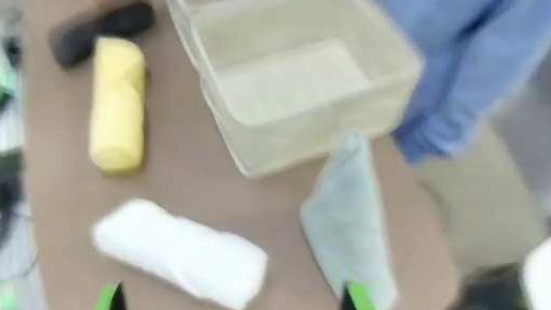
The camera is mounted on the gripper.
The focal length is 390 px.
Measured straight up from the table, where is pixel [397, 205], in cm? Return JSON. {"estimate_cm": 0.0}
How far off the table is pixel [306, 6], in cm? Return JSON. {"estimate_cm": 9.8}
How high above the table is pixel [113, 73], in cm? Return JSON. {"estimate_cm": 7.9}
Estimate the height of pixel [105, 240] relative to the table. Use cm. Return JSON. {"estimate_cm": 7.2}
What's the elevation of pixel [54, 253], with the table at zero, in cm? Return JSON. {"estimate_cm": 0.0}
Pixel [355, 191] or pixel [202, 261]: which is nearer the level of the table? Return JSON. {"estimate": "pixel [202, 261]"}
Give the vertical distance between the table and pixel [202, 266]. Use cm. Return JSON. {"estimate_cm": 7.7}
